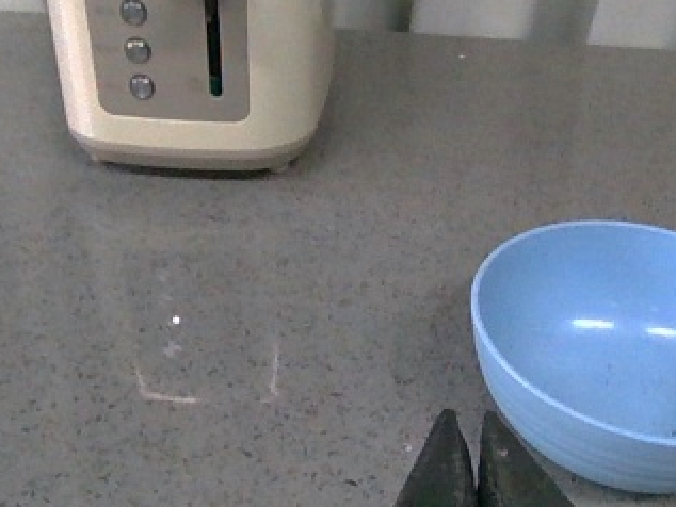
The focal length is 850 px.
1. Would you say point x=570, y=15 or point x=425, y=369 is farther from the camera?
point x=570, y=15
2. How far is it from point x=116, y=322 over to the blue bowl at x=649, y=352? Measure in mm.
239
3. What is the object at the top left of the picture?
It is a cream-coloured toaster with a grey front panel.
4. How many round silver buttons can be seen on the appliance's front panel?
Three round silver buttons can be seen.
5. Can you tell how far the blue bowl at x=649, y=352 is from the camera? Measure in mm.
362
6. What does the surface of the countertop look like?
It is grey with small dark speckles.
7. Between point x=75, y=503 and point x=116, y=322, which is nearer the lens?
point x=75, y=503
